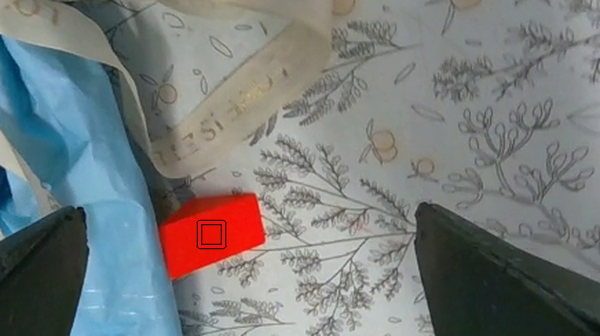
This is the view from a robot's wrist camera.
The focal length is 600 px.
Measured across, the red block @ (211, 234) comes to 3.0 centimeters.
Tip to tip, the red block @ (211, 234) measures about 4.8 centimeters.
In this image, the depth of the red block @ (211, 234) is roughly 26.7 centimeters.
